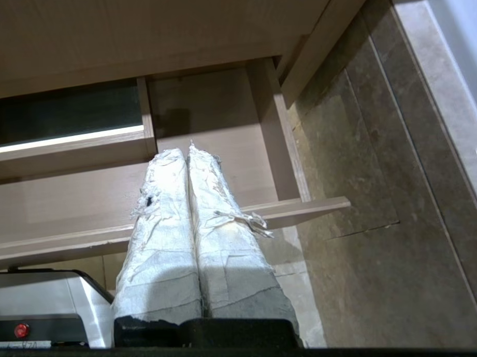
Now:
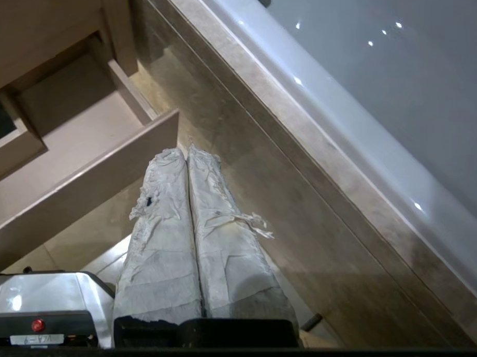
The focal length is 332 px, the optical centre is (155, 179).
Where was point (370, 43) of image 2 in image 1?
out of view
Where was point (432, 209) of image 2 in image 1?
out of view
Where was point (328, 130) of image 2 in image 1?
out of view
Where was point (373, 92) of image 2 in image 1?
out of view
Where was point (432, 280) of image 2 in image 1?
out of view
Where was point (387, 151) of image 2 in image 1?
out of view
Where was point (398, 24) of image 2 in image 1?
out of view
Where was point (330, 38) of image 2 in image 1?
out of view
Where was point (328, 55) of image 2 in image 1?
out of view
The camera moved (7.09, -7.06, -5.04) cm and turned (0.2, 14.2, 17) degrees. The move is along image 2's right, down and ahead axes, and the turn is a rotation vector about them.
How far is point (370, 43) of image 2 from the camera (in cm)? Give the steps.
Same point in image 1: out of view, so can't triangulate
Depth by eye ≈ 94.6 cm
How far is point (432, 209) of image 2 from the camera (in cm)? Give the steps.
Same point in image 1: out of view, so can't triangulate
Depth by eye ≈ 45.2 cm
